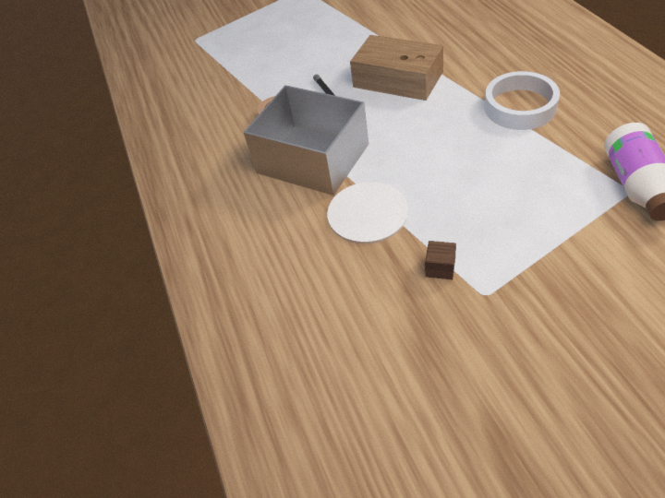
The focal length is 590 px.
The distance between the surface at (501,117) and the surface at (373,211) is 8.6 inches.
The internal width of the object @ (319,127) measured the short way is 3.7 inches.
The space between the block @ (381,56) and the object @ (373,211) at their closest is 6.8 inches.
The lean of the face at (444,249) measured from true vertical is 90°.
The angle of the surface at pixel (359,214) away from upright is 90°.
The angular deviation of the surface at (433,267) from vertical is 0°.
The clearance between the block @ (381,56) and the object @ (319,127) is 4.1 inches.
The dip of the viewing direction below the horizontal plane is 50°.
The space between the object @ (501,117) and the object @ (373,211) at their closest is 6.8 inches.
